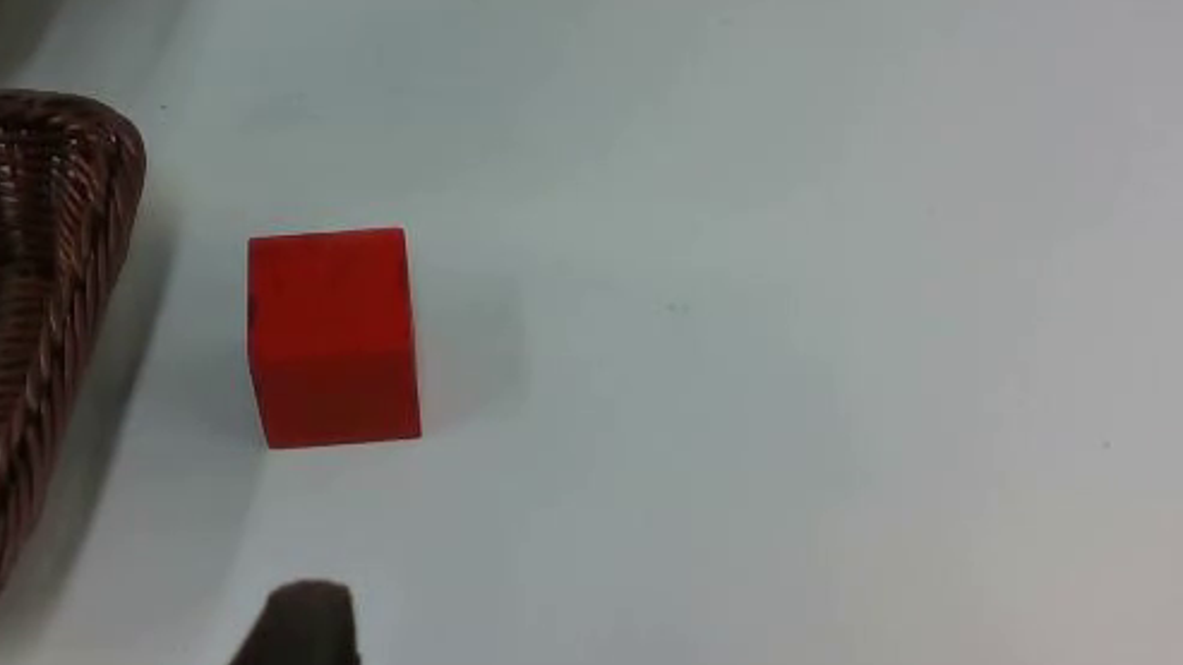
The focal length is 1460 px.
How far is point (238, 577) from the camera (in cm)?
43.8
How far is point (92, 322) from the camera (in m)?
0.43
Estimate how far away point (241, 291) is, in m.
0.51
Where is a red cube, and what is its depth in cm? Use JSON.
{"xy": [329, 318], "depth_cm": 43.7}
